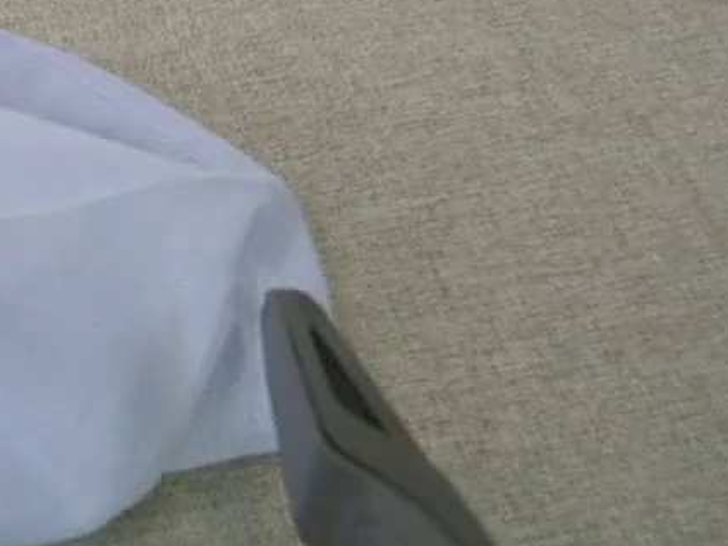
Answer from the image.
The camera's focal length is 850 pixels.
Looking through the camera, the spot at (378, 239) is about 19.9 centimeters away.
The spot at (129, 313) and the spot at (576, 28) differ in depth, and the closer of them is the spot at (129, 313).
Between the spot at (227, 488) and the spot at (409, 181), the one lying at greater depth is the spot at (409, 181).
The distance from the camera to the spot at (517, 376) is 18.8 centimeters.
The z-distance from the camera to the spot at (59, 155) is 15.5 centimeters.
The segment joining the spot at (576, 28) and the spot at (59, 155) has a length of 15.1 centimeters.
